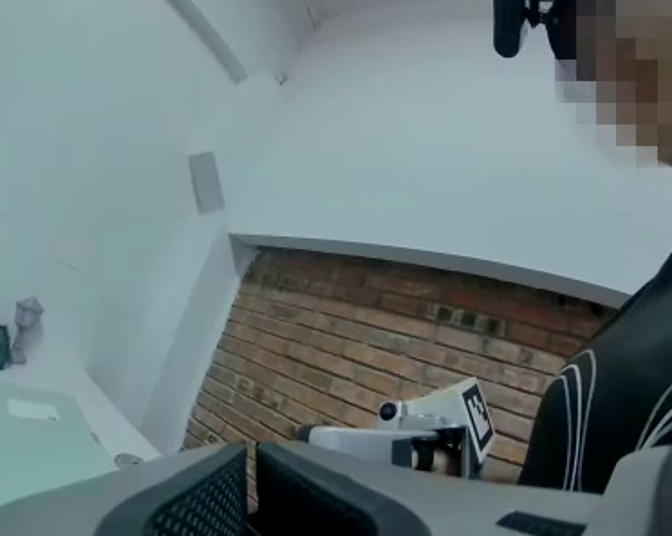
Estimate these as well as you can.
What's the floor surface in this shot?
brown wood-look planks or brick
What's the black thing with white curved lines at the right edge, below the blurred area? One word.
chair
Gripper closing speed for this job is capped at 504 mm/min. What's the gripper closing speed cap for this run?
The gripper closing speed is capped at 504 mm/min.
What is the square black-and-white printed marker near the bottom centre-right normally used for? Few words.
visual tracking or pose estimation
How much farther off is the spot at pixel (374, 129) than the spot at pixel (65, 329) in centimeters?
Taking the spot at pixel (65, 329) as the reference, the spot at pixel (374, 129) is farther away by 43cm.
What's the front-to-back distance from the spot at pixel (423, 403) to the spot at pixel (26, 316), relative to the camera in centimeters?
With the spot at pixel (423, 403) set to zero depth, the spot at pixel (26, 316) sits at 15cm.
Range to the spot at pixel (69, 96) in centimeters?
The estimated depth of the spot at pixel (69, 96) from the camera is 48cm.
distance from camera to the point at (18, 446) in centimeters?
The point at (18, 446) lies at roughly 15cm from the camera.
